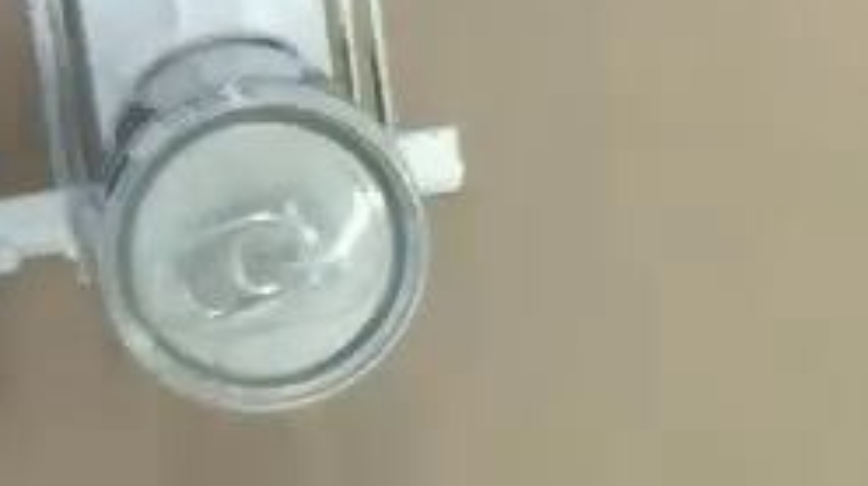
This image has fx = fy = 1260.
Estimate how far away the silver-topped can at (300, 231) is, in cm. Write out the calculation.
Actual span ~ 5.4 cm
Endpoints: (104, 199), (425, 252)
Apparent span = sqrt((425 - 104)**2 + (252 - 199)**2) = 325 px
Distance from the camera = focal length * actual span / apparent span = 1260 * 5.4 / 325 = 20.9 cm
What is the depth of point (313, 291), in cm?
21.0
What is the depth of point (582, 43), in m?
0.347
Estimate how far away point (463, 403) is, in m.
0.382
